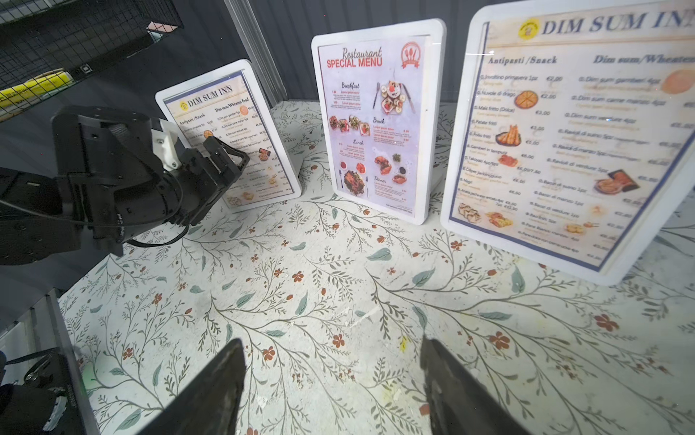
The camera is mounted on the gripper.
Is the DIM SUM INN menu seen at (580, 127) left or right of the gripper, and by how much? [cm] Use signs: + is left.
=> -19.8
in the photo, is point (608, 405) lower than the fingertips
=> yes
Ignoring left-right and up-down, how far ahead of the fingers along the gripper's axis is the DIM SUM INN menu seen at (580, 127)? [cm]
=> 14.6
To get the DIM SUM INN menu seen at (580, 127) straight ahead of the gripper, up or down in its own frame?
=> up
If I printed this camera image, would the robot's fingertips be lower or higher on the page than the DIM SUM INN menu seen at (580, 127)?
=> lower
